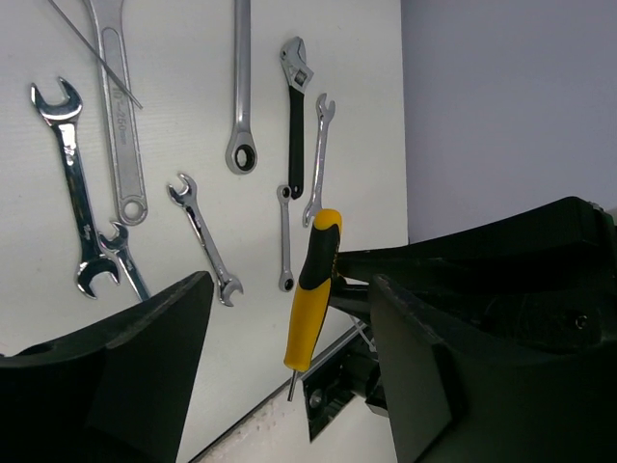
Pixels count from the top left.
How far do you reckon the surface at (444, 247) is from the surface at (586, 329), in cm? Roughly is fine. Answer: 6 cm or so.
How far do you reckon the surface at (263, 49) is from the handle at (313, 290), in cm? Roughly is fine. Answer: 34 cm or so.
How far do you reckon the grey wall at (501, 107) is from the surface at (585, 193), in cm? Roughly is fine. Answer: 19 cm or so.
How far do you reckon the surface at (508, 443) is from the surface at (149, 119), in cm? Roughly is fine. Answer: 35 cm or so.
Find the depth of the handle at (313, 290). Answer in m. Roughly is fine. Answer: 0.16 m.
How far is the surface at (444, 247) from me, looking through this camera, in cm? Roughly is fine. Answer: Roughly 18 cm from the viewpoint.
